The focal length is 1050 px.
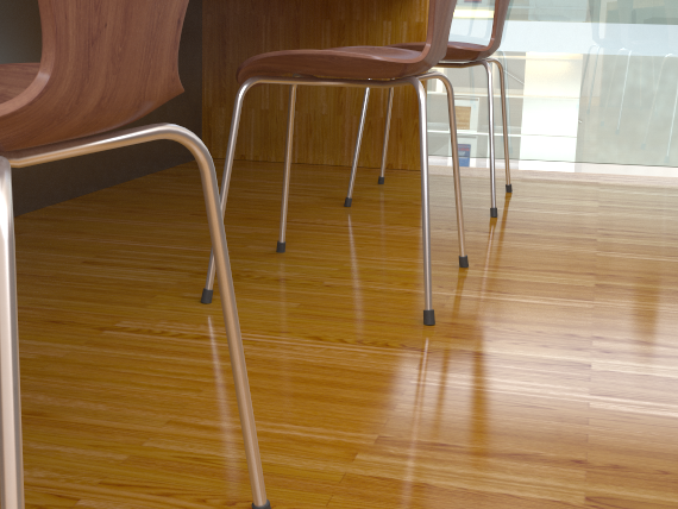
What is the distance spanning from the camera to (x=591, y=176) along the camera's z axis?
3270 mm

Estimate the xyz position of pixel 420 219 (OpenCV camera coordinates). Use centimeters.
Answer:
(19, -8, 247)

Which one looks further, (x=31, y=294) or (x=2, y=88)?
(x=31, y=294)

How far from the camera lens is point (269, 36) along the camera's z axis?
3309mm

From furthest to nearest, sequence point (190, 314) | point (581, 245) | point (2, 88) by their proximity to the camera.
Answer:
point (581, 245) > point (190, 314) > point (2, 88)

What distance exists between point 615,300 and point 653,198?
1.19 metres

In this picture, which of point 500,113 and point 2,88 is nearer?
point 2,88

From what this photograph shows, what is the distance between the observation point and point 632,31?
3220mm

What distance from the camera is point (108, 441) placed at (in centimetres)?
113

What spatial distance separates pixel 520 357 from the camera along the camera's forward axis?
146cm

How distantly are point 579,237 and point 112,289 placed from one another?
107 centimetres

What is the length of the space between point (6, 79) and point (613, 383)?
852 mm

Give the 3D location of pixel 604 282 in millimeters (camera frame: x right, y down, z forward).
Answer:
(478, 50, 1904)

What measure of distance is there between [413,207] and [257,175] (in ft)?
2.10

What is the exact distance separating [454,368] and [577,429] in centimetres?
24

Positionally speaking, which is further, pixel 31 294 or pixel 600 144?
pixel 600 144

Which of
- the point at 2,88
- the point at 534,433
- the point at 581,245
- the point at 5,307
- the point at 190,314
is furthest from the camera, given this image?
the point at 581,245

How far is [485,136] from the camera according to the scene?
11.0ft

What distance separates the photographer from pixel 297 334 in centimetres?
153

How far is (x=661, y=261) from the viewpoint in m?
2.10

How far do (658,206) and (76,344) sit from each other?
178cm

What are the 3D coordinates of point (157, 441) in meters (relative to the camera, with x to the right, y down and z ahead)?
(-0.19, 0.20, 1.13)

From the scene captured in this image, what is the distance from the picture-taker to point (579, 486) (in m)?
1.05
